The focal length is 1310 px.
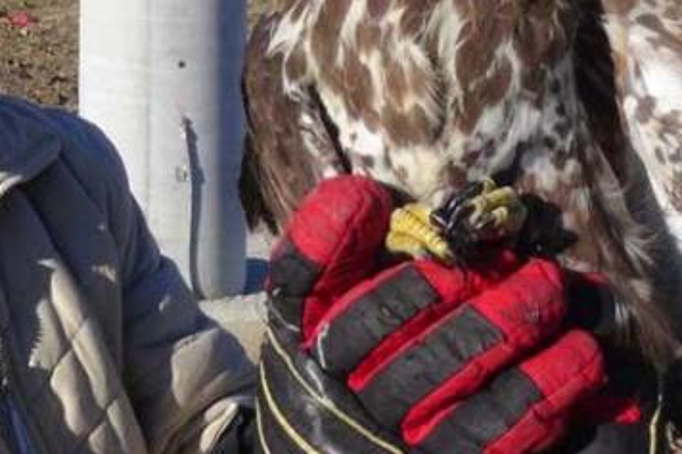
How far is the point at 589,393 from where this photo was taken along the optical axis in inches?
76.1

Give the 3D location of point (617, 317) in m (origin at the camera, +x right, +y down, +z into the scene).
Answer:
(0.56, 0.18, 2.76)

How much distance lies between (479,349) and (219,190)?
127 inches

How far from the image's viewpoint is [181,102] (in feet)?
15.6

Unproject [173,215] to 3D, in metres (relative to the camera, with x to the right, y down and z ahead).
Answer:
(-0.64, -0.04, 4.96)

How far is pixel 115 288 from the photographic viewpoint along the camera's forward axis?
6.53 feet

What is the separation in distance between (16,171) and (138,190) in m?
3.09

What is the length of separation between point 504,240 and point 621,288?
531mm

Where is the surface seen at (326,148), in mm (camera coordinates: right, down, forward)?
(-33, -180, 3003)

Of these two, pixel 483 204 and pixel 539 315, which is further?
pixel 483 204

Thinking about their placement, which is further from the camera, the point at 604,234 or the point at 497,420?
the point at 604,234

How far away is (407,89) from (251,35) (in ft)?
1.76

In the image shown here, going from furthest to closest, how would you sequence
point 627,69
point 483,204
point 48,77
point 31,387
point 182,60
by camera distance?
point 48,77 → point 182,60 → point 627,69 → point 483,204 → point 31,387

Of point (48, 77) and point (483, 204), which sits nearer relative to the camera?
point (483, 204)

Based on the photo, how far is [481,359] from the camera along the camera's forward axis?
6.00ft

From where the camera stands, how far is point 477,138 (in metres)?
2.83

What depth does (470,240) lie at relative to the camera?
2220 mm

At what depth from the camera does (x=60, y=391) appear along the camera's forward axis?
5.91 feet

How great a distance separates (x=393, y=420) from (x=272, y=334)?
0.21 m

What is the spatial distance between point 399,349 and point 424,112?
1093 millimetres

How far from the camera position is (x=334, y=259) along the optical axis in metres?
1.92

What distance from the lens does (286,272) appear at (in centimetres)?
190

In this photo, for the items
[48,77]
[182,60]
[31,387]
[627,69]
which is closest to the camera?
[31,387]
